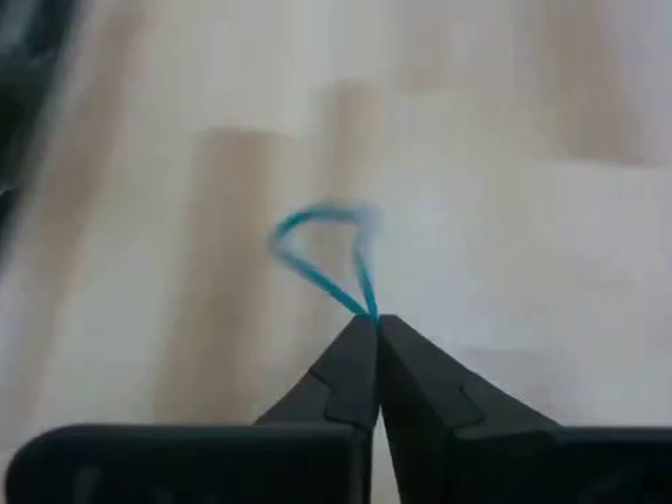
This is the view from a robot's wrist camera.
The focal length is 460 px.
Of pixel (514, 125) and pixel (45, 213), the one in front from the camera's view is pixel (45, 213).
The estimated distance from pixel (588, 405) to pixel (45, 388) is 15.8 centimetres.
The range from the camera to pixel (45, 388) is 12.5 centimetres.
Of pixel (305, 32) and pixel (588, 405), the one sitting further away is pixel (305, 32).
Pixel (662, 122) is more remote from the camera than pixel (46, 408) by 5.6 centimetres.
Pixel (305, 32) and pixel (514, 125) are 8.9 centimetres apart.
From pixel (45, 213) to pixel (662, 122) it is 22.8 centimetres.
